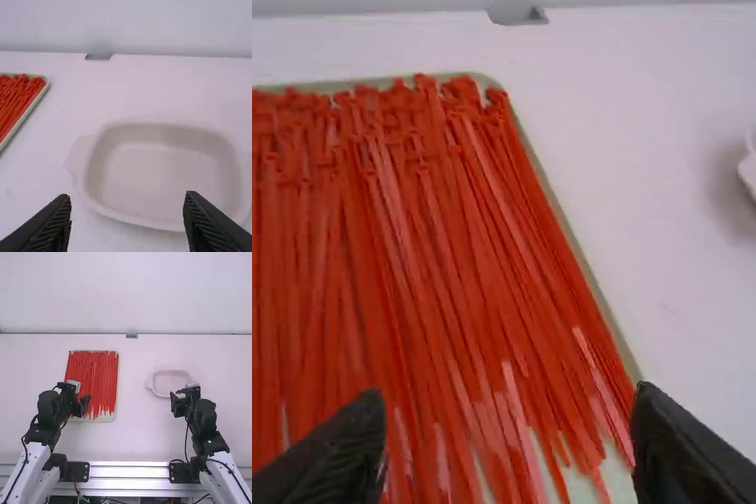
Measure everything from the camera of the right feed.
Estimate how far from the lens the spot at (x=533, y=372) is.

24.7 centimeters

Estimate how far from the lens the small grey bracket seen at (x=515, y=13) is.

47.3 centimeters

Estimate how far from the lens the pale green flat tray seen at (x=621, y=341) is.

26.5 centimeters

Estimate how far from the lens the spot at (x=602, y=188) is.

34.6 centimeters

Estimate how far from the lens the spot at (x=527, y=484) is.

21.8 centimeters

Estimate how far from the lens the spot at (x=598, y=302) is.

28.1 centimeters

